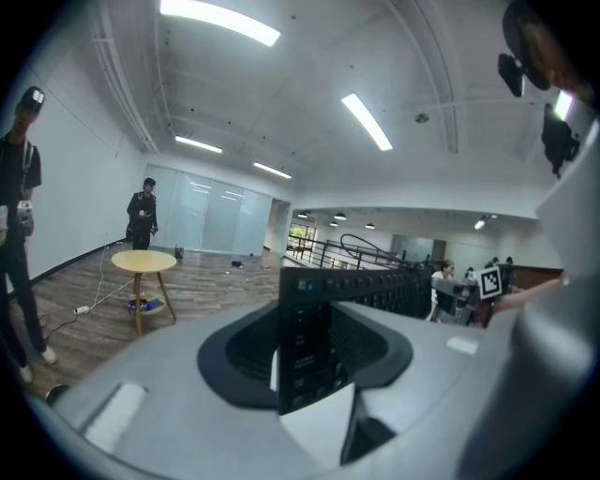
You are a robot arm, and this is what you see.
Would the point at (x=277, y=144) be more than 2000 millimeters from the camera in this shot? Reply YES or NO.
YES
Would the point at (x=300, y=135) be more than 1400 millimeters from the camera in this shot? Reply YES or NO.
YES
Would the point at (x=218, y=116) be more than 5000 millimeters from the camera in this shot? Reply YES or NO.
NO
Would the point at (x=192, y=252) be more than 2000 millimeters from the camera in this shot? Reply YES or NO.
YES
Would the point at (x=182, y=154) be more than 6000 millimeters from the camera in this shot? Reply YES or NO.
NO
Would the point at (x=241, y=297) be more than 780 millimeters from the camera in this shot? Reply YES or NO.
YES
